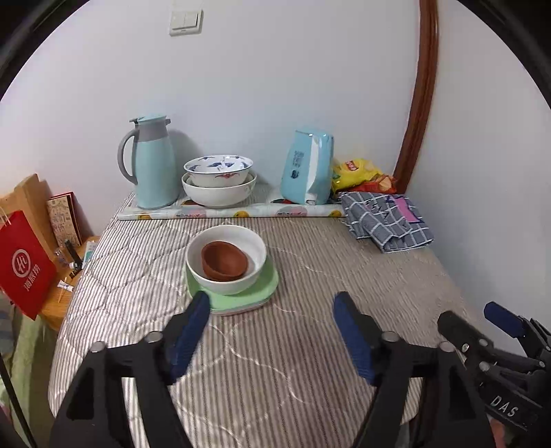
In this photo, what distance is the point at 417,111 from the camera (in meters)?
0.529

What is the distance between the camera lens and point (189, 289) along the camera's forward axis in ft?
0.958

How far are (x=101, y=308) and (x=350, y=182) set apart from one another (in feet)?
2.284

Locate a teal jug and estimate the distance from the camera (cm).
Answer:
(152, 162), 42.8 cm

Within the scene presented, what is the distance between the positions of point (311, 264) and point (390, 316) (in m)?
0.185

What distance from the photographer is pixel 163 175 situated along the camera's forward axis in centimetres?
46.6

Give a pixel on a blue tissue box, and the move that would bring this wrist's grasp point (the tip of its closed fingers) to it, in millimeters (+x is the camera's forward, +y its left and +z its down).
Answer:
(308, 167), offset (372, -92, -214)

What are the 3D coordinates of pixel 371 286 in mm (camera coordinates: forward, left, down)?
(382, -198, 94)

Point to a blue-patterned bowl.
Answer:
(218, 169)

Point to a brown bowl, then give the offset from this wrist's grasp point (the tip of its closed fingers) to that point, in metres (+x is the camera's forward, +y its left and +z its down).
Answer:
(225,260), offset (0.196, 0.073, -0.002)

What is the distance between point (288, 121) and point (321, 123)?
10.8cm

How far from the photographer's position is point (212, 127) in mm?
529

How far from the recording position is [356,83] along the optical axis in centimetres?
49.7

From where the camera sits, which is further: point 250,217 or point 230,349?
point 250,217

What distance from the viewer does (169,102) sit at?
0.451 m

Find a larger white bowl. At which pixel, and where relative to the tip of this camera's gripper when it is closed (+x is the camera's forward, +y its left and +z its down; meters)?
(219, 193), offset (0.322, 0.117, -0.137)

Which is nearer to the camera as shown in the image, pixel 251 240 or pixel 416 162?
pixel 251 240

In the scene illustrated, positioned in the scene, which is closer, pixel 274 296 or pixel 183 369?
pixel 183 369

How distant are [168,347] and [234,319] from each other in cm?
25.1

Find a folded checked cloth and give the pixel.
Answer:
(386, 221)

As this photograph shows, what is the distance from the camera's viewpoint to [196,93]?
45.5cm

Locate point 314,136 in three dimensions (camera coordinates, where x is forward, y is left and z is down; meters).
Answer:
(0.460, -0.103, -0.248)

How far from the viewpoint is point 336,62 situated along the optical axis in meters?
0.450
